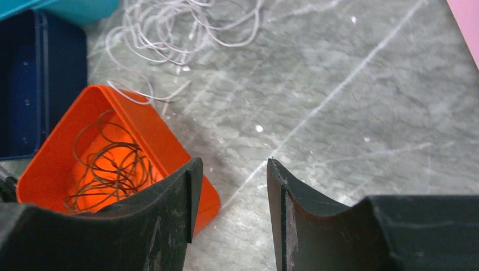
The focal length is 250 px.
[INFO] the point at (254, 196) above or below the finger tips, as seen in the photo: below
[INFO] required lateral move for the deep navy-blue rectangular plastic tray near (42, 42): left
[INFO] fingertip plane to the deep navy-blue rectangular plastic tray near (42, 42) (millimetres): 187
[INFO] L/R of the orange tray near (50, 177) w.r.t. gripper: left
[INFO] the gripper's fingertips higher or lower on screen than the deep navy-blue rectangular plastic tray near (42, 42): lower
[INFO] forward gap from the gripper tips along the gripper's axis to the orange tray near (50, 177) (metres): 0.076
